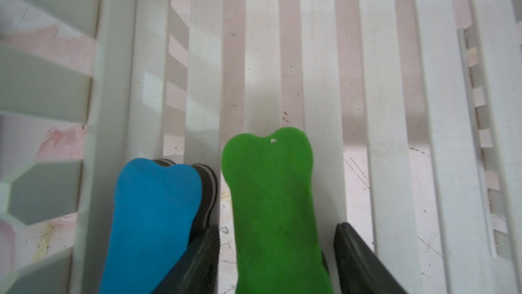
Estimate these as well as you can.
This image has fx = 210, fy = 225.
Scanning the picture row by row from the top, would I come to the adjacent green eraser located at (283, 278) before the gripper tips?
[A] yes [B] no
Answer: B
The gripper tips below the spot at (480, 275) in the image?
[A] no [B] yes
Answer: A
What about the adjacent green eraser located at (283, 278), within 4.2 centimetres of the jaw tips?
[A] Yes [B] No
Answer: A
